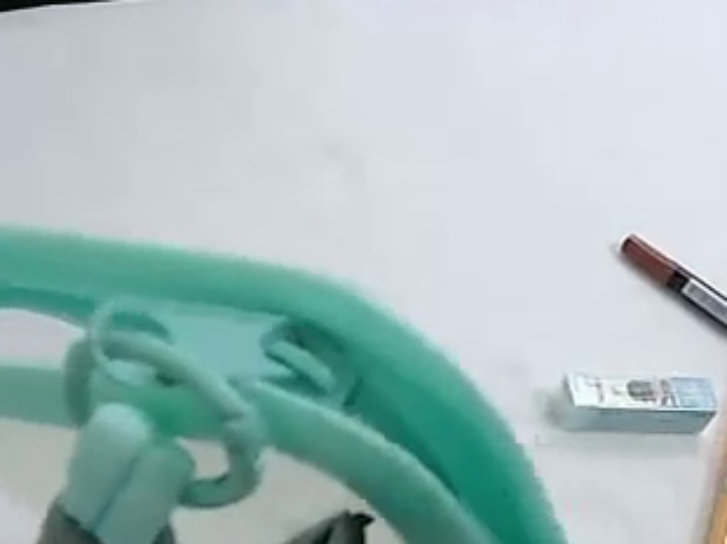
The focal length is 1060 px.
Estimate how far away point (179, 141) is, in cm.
43.9
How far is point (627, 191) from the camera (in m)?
0.460
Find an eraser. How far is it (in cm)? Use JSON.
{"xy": [596, 402], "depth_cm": 37.3}
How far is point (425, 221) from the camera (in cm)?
43.2
